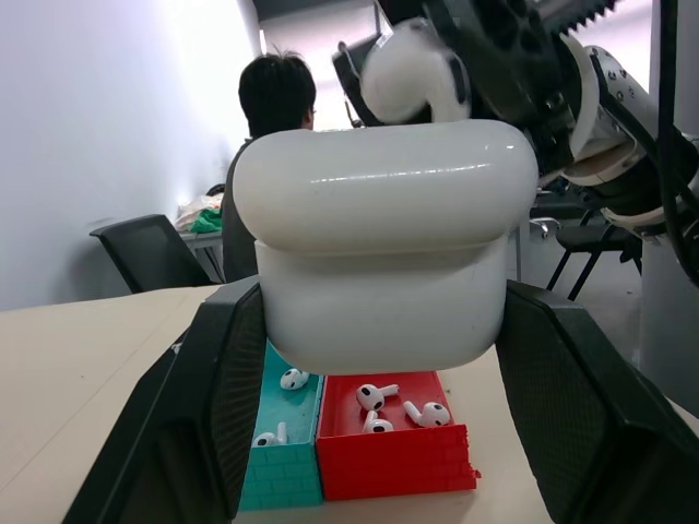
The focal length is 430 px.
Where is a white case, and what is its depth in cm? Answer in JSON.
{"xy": [384, 246], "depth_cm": 7.9}
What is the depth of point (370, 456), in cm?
21.2
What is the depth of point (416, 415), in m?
0.267
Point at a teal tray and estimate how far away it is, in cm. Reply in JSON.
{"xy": [286, 464], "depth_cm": 21.7}
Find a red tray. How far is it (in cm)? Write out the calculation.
Pixel: (393, 449)
Opposite edges: (315, 440), (466, 427)
Apparent size = sqrt((466 - 315)^2 + (440 - 427)^2) = 152 px
True size: about 7.4 cm
Depth = focal length * true size / apparent size = 430 * 7.4 / 152 = 20.9 cm
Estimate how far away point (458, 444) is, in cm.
20.9
